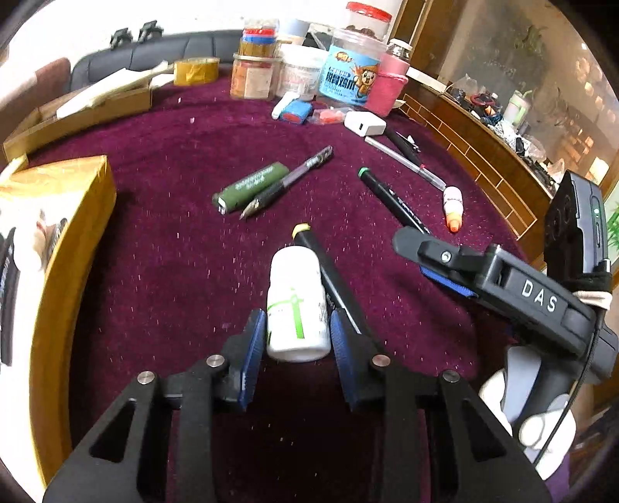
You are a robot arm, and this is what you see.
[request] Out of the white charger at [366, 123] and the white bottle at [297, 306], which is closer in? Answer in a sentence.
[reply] The white charger at [366, 123] and the white bottle at [297, 306] differ in depth, and the closer of them is the white bottle.
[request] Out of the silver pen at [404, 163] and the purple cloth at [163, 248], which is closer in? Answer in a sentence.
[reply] The silver pen at [404, 163] and the purple cloth at [163, 248] differ in depth, and the closer of them is the purple cloth.
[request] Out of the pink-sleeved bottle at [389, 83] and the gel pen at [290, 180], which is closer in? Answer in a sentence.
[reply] The pink-sleeved bottle at [389, 83] and the gel pen at [290, 180] differ in depth, and the closer of them is the gel pen.
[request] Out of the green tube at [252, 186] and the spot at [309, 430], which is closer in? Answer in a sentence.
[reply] The green tube at [252, 186] and the spot at [309, 430] differ in depth, and the closer of them is the spot at [309, 430].
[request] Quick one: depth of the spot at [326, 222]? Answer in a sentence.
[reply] The camera sees the spot at [326, 222] at a depth of 20.3 centimetres.
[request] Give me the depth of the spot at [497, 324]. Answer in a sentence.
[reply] Looking through the camera, the spot at [497, 324] is about 17.9 centimetres away.
